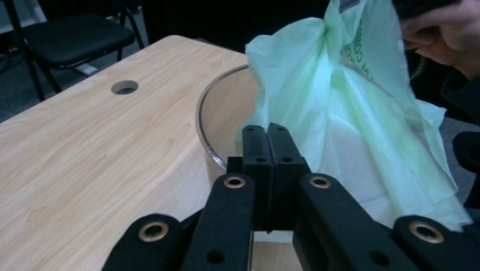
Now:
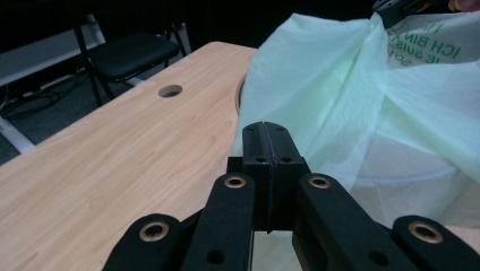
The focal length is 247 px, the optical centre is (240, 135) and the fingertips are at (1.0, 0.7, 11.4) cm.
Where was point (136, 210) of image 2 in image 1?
[85, 221]
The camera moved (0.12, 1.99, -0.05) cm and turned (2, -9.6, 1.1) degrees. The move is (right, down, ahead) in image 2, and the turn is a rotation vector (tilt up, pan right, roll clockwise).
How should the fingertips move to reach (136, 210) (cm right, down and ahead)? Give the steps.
Same point in image 1: (85, 221)
Lens distortion: small
Without the rotation = (85, 221) rotated by (-2, 9.6, -1.1) degrees = (138, 226)
Shift in y = 226 - 210 = 16 px
Pixels from centre = 226 - 135 = 91 px
Depth = (focal length · move down - pixels from centre · move ahead) / shift = (247 · 1.99 - 91 · (-0.05)) / 16 = (491.53 - (-4.55)) / 16 = 496.08 / 16 = 31.0 cm
Right of the camera = (x - centre x) · depth / focal length = (136 - 240) · 31.0 / 247 = -13.1 cm
Down from the camera = (y - centre y) · depth / focal length = (210 - 135) · 31.0 / 247 = 9.4 cm
From the fingertips = (right, down, depth) - fingertips = (-13.1, 9.4, 31.0) - (1.0, 0.7, 11.4) = (-14.1, 8.7, 19.6) cm
Between the fingers? no
